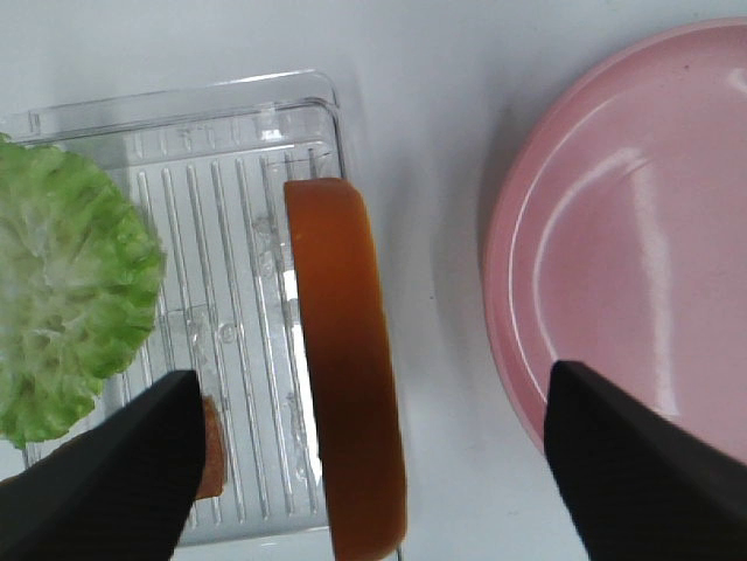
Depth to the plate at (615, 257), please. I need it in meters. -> roughly 0.250 metres
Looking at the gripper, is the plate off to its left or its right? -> right
